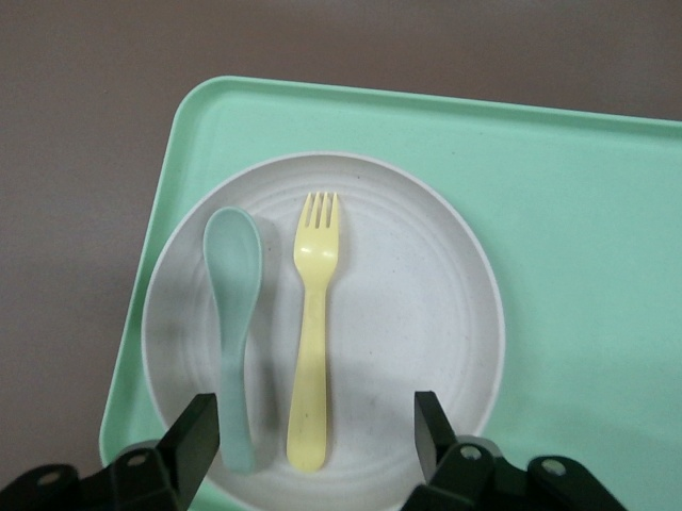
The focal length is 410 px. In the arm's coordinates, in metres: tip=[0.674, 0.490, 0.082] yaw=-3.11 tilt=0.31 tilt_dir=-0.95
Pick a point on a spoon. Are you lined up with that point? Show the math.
Spoon: at (232, 252)
Spot straight below the gripper: (344, 381)
Offset right in the picture ≈ -0.057 m
Offset up in the picture ≈ 0.071 m
Picture right, in the arm's axes = (cos(yaw), sin(yaw)) = (cos(-3.11), sin(-3.11)) = (-1.000, -0.032)
Picture up, in the arm's axes = (-sin(yaw), cos(yaw)) = (0.032, -1.000)
Move = offset right × picture right + offset up × picture up = -0.057 × (-1.000, -0.032) + 0.071 × (0.032, -1.000) = (0.059, -0.069) m
New position = tip + move = (0.674, 0.490) + (0.059, -0.069) = (0.733, 0.421) m
Distance to move = √(0.059² + (-0.069)²) = 0.091 m
Lined up (within 0.02 m)? 0.091 ≥ 0.02, so no
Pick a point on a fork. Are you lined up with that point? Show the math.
Fork: at (315, 245)
Spot straight below the gripper: (344, 381)
Offset right in the picture ≈ -0.013 m
Offset up in the picture ≈ 0.075 m
Picture right, in the arm's axes = (cos(yaw), sin(yaw)) = (cos(-3.11), sin(-3.11)) = (-1.000, -0.032)
Picture up, in the arm's axes = (-sin(yaw), cos(yaw)) = (0.032, -1.000)
Move = offset right × picture right + offset up × picture up = -0.013 × (-1.000, -0.032) + 0.075 × (0.032, -1.000) = (0.015, -0.075) m
New position = tip + move = (0.674, 0.490) + (0.015, -0.075) = (0.689, 0.415) m
Distance to move = √(0.015² + (-0.075)²) = 0.076 m
Lined up (within 0.02 m)? 0.076 ≥ 0.02, so no
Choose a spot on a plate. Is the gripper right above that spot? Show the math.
Plate: at (416, 324)
Spot straight below the gripper: (344, 381)
Offset right in the picture ≈ 0.040 m
Offset up in the picture ≈ 0.032 m
Picture right, in the arm's axes = (cos(yaw), sin(yaw)) = (cos(-3.11), sin(-3.11)) = (-1.000, -0.032)
Picture up, in the arm's axes = (-sin(yaw), cos(yaw)) = (0.032, -1.000)
Move = offset right × picture right + offset up × picture up = 0.040 × (-1.000, -0.032) + 0.032 × (0.032, -1.000) = (-0.039, -0.033) m
New position = tip + move = (0.674, 0.490) + (-0.039, -0.033) = (0.635, 0.457) m
Distance to move = √((-0.039)² + (-0.033)²) = 0.051 m
Lined up (within 0.02 m)? 0.051 ≥ 0.02, so no
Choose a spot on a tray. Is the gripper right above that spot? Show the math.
Tray: at (567, 196)
Spot straight below the gripper: (344, 381)
Offset right in the picture ≈ 0.125 m
Offset up in the picture ≈ 0.100 m
Picture right, in the arm's axes = (cos(yaw), sin(yaw)) = (cos(-3.11), sin(-3.11)) = (-1.000, -0.032)
Picture up, in the arm's axes = (-sin(yaw), cos(yaw)) = (0.032, -1.000)
Move = offset right × picture right + offset up × picture up = 0.125 × (-1.000, -0.032) + 0.100 × (0.032, -1.000) = (-0.122, -0.104) m
New position = tip + move = (0.674, 0.490) + (-0.122, -0.104) = (0.552, 0.386) m
Distance to move = √((-0.122)² + (-0.104)²) = 0.160 m
Lined up (within 0.02 m)? 0.160 ≥ 0.02, so no
